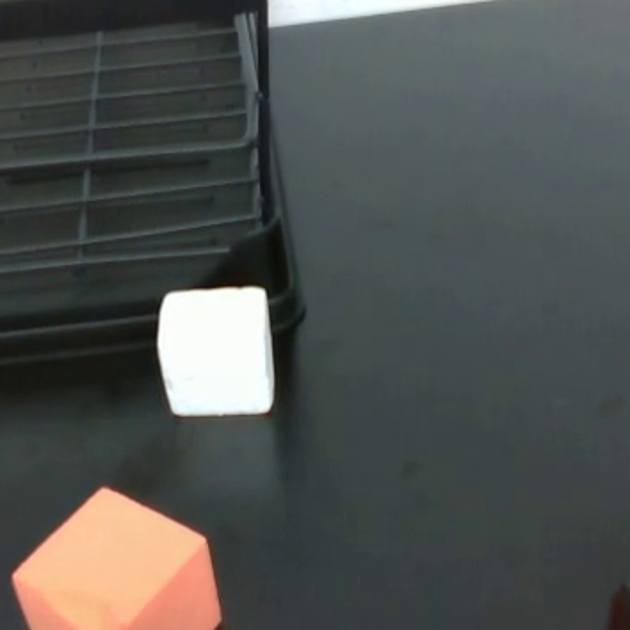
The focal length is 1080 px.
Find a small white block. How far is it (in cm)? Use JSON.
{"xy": [216, 349], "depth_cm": 36.1}
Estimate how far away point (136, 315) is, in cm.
41.0
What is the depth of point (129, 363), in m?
0.400
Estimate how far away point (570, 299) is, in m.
0.415
